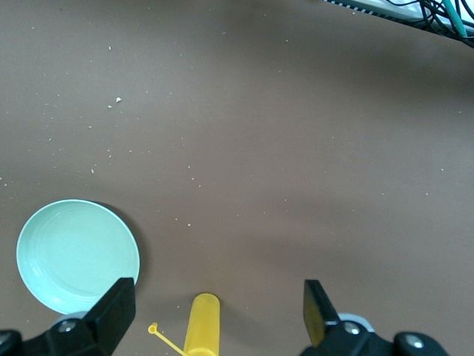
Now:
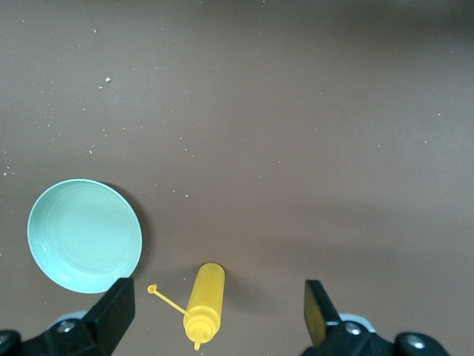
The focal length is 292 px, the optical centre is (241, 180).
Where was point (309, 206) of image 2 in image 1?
[309, 245]
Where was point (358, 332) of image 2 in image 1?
on the gripper
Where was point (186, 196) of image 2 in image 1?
[188, 225]
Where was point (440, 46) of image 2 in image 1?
[449, 104]
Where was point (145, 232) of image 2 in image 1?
[142, 257]
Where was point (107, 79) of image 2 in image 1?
[118, 99]
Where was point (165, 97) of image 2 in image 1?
[177, 124]
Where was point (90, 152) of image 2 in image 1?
[92, 171]
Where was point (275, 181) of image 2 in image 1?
[279, 217]
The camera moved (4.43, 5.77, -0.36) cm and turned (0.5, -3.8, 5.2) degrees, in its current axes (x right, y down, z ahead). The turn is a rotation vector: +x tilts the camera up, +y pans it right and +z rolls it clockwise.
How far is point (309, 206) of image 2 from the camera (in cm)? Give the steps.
In image 1: (309, 245)
Lens distortion: small
Corrected for the turn = (309, 245) rotated by (-0.5, 3.8, -5.2) degrees = (336, 241)
Shift in y = 241 - 206 = 35 px
Pixels from centre = 241 - 180 = 61 px
Depth = (focal length × move down - pixels from centre × move ahead) / shift = (292 × 5.77 - 61 × (-0.36)) / 35 = (1684.84 - (-21.96)) / 35 = 1706.8 / 35 = 48.8 cm
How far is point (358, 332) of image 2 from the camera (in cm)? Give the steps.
In image 1: it moves with the camera, so can't triangulate
Depth ≈ 10.1 cm
